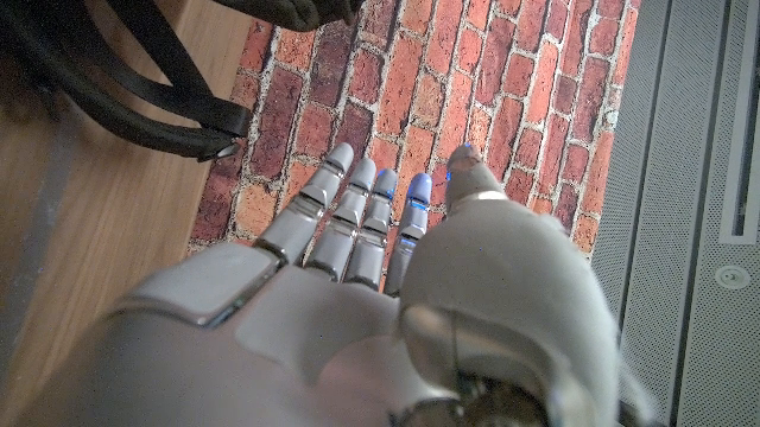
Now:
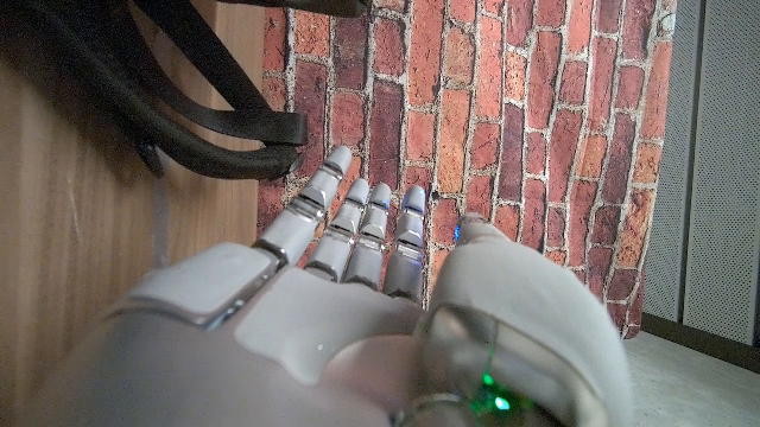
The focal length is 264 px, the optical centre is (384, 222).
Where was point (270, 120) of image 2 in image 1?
[210, 104]
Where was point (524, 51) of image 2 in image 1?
[489, 110]
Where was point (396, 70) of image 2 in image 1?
[369, 98]
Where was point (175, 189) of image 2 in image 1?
[87, 144]
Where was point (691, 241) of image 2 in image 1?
[627, 317]
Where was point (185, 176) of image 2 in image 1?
[106, 136]
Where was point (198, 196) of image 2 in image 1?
[120, 160]
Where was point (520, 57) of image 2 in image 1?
[485, 114]
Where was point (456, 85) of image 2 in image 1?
[423, 125]
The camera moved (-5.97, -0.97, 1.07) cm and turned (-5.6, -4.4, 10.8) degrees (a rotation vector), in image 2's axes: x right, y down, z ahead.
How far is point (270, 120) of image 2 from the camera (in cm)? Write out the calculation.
In image 1: (210, 104)
Lens distortion: small, but non-square pixels can throw off triangulation
Estimated depth ≈ 23.5 cm
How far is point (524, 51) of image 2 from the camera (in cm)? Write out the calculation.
In image 1: (489, 110)
Lens distortion: small, but non-square pixels can throw off triangulation
Estimated depth ≈ 54.6 cm
